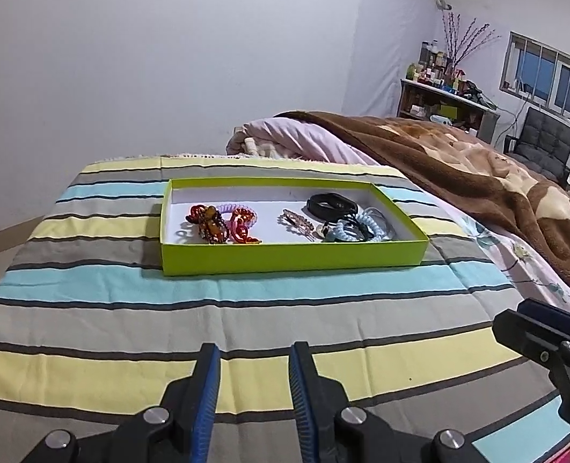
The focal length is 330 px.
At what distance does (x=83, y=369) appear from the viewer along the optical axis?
0.182m

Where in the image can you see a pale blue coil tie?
(357, 231)

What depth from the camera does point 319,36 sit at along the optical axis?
162.2 centimetres

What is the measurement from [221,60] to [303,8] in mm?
572

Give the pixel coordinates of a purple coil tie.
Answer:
(225, 207)

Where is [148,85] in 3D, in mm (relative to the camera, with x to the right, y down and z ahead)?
(-543, -623, 1194)

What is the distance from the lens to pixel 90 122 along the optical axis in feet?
3.616

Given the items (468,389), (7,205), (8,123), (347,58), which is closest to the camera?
(468,389)

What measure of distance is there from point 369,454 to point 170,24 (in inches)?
58.02

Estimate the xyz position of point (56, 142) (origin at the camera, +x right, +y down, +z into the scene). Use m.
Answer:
(-0.879, -0.379, 1.036)

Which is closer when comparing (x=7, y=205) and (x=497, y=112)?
(x=7, y=205)

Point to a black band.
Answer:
(330,204)

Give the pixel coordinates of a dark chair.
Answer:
(545,140)

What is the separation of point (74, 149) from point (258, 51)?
3.158ft

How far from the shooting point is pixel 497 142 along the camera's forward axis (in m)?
2.178

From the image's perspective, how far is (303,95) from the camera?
176.2 cm

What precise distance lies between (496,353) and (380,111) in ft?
7.660

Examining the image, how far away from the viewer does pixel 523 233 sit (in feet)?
2.040

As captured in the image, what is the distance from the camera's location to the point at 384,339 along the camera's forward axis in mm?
255

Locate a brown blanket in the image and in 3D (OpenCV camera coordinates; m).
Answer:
(526,199), at (0.627, -0.101, 0.684)

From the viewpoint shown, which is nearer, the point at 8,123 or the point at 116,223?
the point at 116,223

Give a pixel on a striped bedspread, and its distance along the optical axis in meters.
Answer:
(129, 322), 0.229 meters

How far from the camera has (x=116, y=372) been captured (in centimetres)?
18.8
